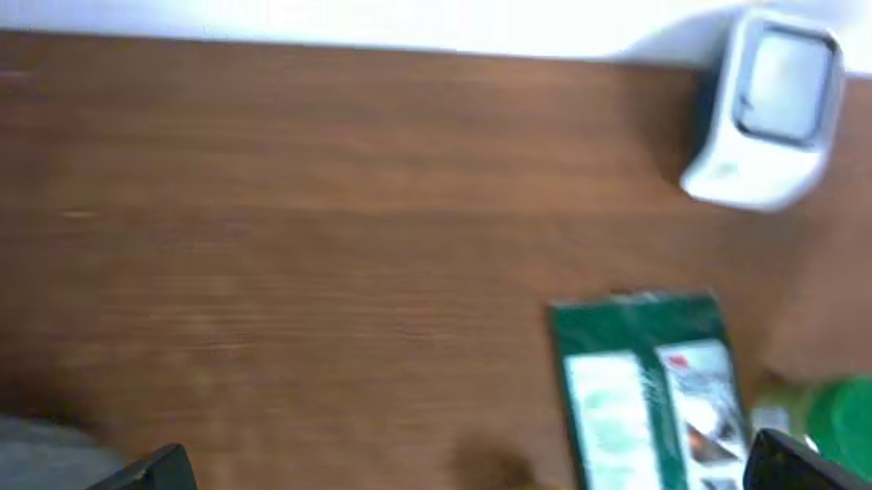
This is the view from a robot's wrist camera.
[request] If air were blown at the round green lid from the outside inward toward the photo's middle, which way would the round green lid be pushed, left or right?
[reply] left
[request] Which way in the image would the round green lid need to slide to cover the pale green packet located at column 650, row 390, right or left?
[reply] left
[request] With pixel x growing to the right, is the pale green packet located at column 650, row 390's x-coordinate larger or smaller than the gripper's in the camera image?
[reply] larger
